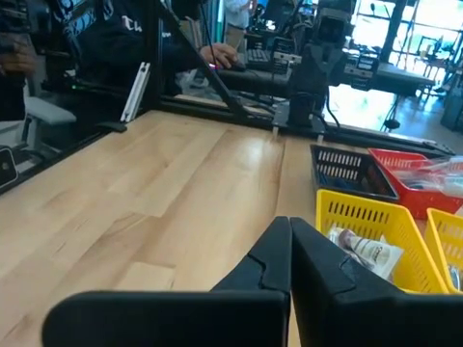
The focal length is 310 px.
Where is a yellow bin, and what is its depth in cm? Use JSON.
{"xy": [374, 218], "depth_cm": 39.2}
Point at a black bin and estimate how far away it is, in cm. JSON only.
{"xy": [348, 173], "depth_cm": 55.1}
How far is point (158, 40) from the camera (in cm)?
69.1
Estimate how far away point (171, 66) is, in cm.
78.1
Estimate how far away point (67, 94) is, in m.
0.77
